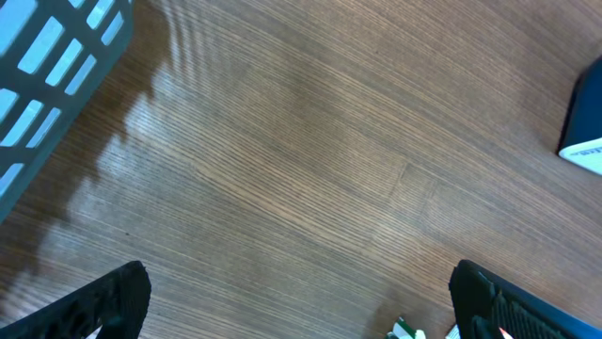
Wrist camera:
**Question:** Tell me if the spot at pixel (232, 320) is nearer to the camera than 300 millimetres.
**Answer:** Yes.

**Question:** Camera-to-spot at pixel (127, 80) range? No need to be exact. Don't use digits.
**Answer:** Two hundred thirty-one millimetres.

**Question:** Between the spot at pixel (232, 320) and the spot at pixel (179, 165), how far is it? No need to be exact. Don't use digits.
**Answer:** One hundred twenty-nine millimetres.

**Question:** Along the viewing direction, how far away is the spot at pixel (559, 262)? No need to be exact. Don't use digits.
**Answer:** Three hundred fourteen millimetres.

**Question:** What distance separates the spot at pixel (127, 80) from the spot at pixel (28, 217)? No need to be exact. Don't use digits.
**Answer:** One hundred nineteen millimetres.

